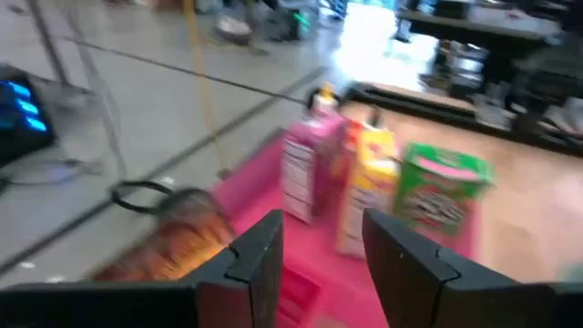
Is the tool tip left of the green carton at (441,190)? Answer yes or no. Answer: Yes
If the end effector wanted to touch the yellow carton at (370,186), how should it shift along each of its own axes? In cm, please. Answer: 5.8 centimetres to the right / 5.2 centimetres down / 14.8 centimetres forward
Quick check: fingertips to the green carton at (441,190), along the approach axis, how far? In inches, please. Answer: 6.4 inches
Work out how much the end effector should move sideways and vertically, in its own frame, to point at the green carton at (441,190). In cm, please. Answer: 13.1 centimetres to the right / 6.3 centimetres down
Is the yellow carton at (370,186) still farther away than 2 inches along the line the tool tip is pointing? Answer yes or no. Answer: Yes
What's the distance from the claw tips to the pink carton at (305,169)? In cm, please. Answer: 20.9 centimetres
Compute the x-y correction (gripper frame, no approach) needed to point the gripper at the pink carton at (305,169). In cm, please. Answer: 0.2 centimetres to the right / 5.5 centimetres down
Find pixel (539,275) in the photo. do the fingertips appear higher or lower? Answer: Higher
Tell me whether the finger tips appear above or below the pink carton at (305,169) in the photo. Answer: Below
